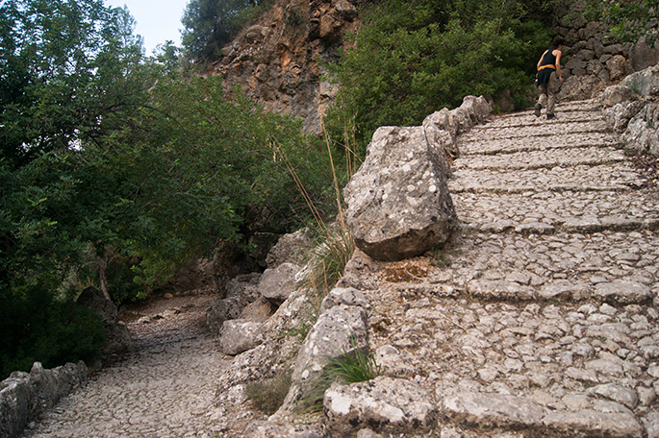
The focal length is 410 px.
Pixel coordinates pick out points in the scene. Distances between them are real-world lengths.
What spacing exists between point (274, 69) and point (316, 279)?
1527 cm

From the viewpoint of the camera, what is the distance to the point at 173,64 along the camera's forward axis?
321 inches

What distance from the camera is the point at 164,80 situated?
7.49m

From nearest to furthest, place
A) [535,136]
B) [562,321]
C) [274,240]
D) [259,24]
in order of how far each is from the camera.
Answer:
[562,321] < [535,136] < [274,240] < [259,24]

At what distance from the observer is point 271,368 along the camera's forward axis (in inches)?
152

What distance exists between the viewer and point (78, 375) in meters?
5.13

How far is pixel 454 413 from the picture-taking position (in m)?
1.98

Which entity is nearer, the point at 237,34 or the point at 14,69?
the point at 14,69

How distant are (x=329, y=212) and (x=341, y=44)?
10.7 m

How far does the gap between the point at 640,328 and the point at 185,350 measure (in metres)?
6.33

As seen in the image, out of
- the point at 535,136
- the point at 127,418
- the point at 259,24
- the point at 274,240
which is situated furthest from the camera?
the point at 259,24

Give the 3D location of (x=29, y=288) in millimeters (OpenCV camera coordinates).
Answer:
(-4122, 958, 5701)

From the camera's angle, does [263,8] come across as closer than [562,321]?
No

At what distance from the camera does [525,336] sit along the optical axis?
2527mm

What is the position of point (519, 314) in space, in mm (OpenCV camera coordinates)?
(1268, 637, 2745)

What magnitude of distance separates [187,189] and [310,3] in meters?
12.3

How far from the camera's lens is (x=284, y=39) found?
1686 centimetres

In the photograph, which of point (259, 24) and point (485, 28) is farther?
point (259, 24)

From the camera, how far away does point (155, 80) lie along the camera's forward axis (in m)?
7.50

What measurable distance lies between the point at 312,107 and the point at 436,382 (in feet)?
50.7

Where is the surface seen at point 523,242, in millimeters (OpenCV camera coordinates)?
(1745, 212, 3702)

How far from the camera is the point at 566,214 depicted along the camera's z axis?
4.09m

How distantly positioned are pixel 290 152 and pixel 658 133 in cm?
594
